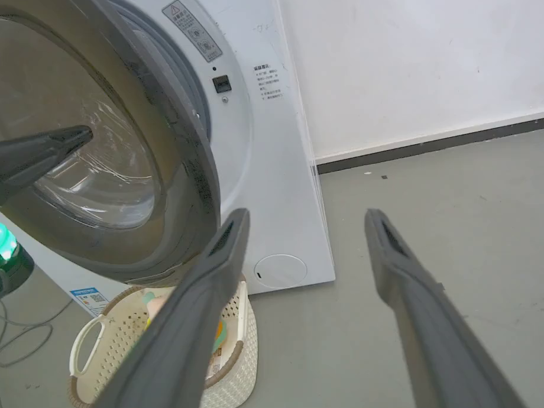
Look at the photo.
(1) Nearer to camera: pixel 191,96, or pixel 85,375? Reply in plain English.
Solution: I'd say pixel 191,96.
(2) Give me the depth of the white washer @ 274,185. (in inches) Reply in plain English.
Solution: 19.8 in from the camera.
(3) So how far away from us is pixel 497,260 in this picture, in inches? Reply in plain English.
Solution: Somewhere near 23.3 in.
